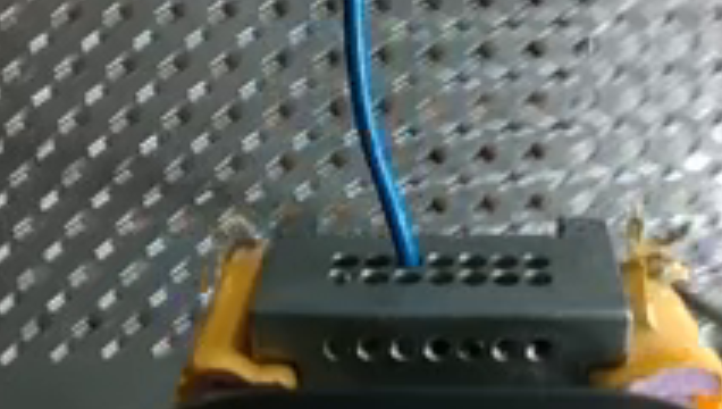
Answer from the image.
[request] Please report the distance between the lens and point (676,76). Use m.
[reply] 0.398 m.
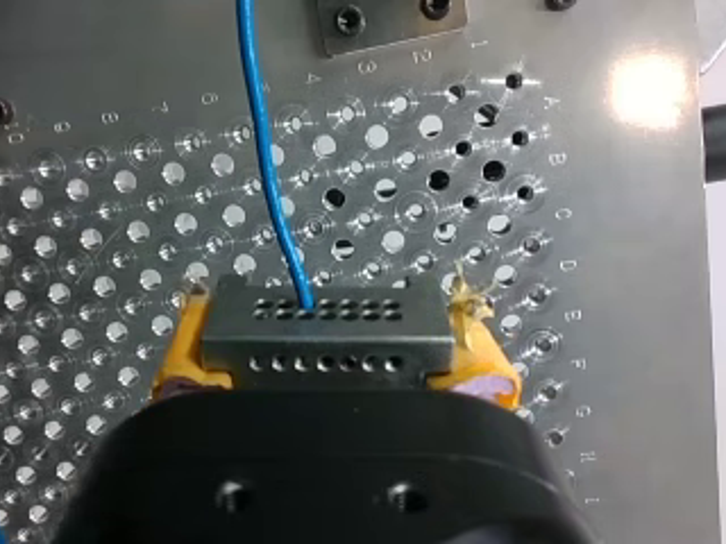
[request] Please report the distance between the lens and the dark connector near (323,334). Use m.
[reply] 0.114 m.
